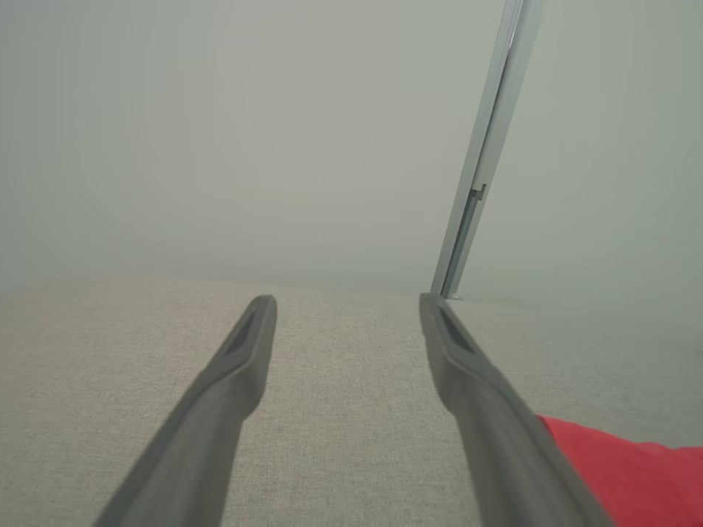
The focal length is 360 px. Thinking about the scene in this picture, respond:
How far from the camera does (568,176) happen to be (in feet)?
2.489

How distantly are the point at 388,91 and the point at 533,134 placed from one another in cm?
31.0

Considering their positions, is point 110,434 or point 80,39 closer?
point 110,434

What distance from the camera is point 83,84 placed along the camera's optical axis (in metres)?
0.589

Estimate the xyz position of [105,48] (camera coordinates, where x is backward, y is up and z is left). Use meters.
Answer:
(-0.575, 0.346, 0.395)

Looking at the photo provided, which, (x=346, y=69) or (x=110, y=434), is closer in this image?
(x=110, y=434)

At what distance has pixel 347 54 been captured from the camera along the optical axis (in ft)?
2.048

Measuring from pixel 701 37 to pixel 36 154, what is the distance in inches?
49.54

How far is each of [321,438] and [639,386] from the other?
13.36 inches

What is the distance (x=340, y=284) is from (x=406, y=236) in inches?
6.83

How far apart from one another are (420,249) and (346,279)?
0.172m

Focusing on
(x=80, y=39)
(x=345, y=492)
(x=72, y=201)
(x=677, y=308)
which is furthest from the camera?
(x=677, y=308)

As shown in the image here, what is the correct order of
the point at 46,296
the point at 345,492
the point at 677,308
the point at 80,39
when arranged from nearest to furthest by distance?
the point at 345,492
the point at 46,296
the point at 80,39
the point at 677,308

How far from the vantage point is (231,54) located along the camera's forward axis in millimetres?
602

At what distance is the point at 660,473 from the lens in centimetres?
19.7

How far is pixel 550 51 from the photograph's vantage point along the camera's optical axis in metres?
0.668

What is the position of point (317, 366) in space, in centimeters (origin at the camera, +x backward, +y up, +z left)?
(-31.5, -9.2, 3.1)

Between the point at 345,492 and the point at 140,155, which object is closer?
the point at 345,492

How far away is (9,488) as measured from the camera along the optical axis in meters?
0.184

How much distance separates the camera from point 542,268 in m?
0.839

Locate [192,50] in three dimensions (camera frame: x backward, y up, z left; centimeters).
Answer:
(-59.3, 34.8, 26.1)

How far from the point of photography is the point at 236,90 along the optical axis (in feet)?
2.045

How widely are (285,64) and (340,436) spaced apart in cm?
59.9
